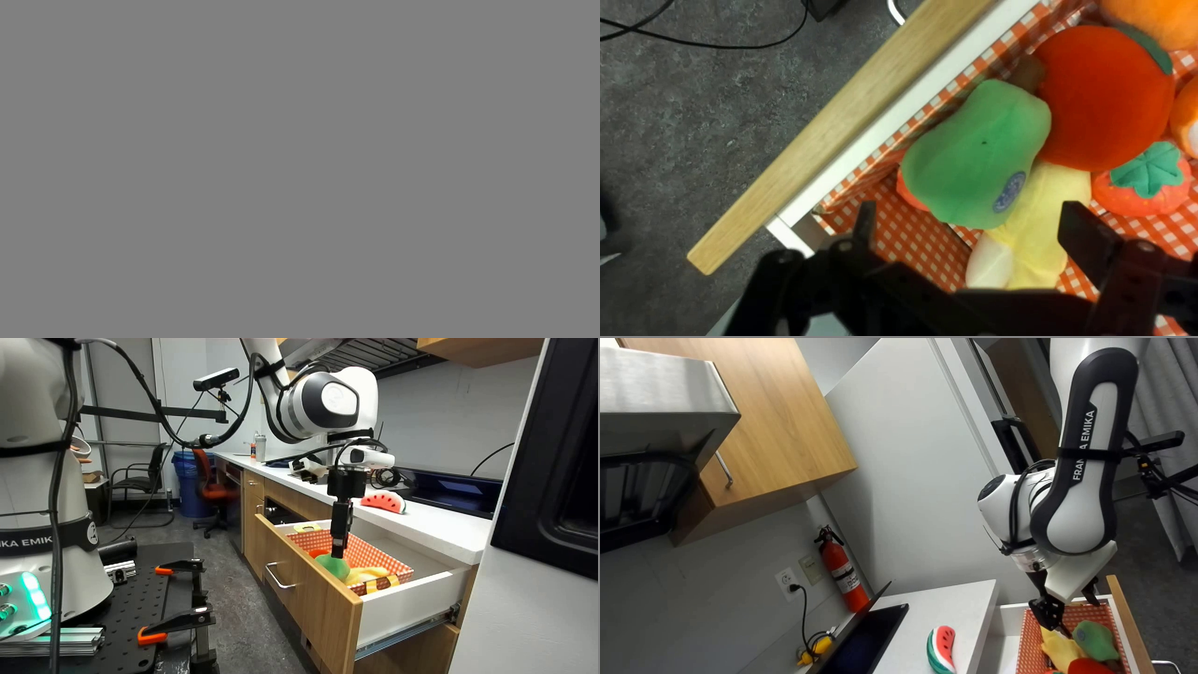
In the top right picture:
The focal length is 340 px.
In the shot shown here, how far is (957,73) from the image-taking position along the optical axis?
0.534 ft

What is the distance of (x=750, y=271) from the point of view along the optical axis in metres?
1.422

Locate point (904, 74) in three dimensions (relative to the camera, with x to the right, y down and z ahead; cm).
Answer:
(0.2, -3.9, 14.1)

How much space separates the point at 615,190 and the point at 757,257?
64.3 cm

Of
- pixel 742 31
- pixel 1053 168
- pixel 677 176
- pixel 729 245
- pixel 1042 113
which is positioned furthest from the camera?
pixel 677 176

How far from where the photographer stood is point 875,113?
15.4 cm

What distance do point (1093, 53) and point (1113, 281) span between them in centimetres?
12.3

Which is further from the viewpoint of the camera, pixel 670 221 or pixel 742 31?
pixel 670 221

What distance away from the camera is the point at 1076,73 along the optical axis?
0.171 metres

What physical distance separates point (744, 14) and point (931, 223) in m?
1.041

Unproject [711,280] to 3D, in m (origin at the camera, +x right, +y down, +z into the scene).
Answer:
(-0.823, 0.489, 1.493)

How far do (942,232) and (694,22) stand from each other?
1.177 metres

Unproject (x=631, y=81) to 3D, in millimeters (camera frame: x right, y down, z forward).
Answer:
(-948, -307, 1211)

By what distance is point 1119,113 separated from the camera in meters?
0.170

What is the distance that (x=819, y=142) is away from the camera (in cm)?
15.9

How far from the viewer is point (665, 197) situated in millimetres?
1367

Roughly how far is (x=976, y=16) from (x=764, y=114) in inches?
44.49

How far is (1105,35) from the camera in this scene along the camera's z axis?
170mm

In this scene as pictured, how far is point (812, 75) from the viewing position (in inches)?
41.56

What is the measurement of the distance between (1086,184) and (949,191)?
0.111m

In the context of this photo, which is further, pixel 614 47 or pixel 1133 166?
pixel 614 47

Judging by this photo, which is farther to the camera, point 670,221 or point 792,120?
point 670,221

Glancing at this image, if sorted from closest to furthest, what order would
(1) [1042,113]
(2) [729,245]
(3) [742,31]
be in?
(1) [1042,113], (2) [729,245], (3) [742,31]
